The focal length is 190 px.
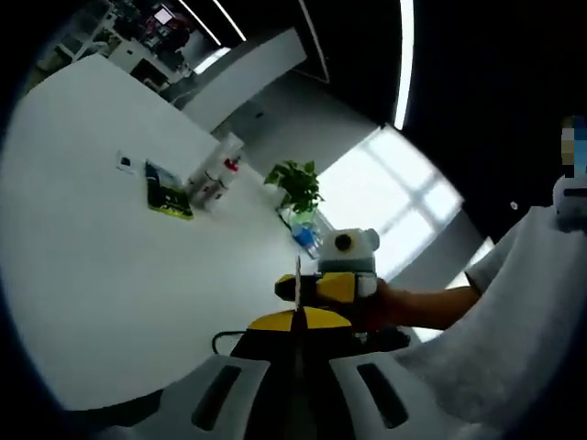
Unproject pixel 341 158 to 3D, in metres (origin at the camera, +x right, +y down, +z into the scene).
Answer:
(0.625, -0.870, 2.581)

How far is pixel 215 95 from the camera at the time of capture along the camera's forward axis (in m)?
2.261

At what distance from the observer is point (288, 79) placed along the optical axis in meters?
3.165

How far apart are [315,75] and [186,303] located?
4.060 m

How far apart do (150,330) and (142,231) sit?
0.505 ft

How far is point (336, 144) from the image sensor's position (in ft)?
8.731

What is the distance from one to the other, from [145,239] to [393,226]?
245.8 cm

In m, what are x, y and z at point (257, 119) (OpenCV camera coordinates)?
(-0.711, -1.803, 3.108)

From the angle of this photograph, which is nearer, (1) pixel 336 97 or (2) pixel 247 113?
(1) pixel 336 97

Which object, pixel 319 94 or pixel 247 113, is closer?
pixel 319 94

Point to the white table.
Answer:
[101, 275]

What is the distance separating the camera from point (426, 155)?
7.205 ft

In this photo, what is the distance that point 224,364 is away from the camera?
0.051m

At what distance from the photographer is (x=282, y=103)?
10.013 ft

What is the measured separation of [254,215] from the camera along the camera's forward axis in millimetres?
756

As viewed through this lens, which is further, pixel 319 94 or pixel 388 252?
pixel 319 94

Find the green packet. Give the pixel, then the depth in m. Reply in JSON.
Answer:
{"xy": [168, 194], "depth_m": 0.338}

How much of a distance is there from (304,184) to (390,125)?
220.2cm

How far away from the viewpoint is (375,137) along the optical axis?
8.102 ft
